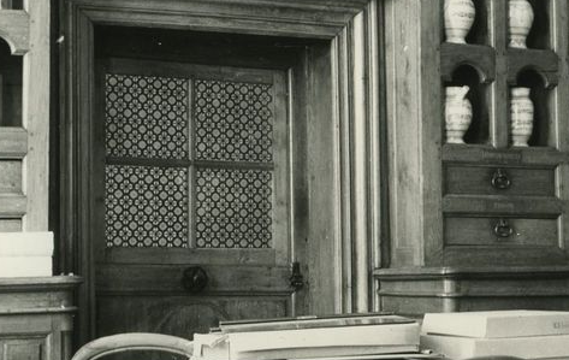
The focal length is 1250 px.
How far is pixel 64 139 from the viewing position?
4.47 meters

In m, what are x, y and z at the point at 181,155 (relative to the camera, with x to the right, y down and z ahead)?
(-0.40, -0.09, 4.88)

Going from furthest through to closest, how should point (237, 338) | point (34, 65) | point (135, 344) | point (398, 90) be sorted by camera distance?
point (398, 90) > point (34, 65) > point (135, 344) > point (237, 338)

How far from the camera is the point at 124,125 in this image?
4.80m

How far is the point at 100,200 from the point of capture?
4.72 m

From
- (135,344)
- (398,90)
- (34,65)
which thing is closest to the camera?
(135,344)

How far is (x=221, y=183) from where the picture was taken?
195 inches

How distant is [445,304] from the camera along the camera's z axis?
461cm

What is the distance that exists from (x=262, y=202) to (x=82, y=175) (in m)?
0.82

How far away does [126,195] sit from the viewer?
15.7 ft

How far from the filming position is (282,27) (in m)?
4.85

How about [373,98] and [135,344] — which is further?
[373,98]

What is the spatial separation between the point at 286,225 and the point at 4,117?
1260mm

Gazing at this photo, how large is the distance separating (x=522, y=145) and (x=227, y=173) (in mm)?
1179

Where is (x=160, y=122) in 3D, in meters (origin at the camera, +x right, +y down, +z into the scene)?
(-0.48, -0.22, 4.87)

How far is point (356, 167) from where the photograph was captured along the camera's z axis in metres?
4.91

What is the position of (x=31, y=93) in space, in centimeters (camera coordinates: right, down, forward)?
(-82, -28, 413)

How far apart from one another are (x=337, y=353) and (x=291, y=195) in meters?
2.50

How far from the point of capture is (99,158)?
15.5 ft

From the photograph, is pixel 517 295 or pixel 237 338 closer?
pixel 237 338

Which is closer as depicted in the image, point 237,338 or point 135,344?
point 237,338

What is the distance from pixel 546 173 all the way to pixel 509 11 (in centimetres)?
67

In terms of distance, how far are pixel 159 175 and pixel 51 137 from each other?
546 millimetres
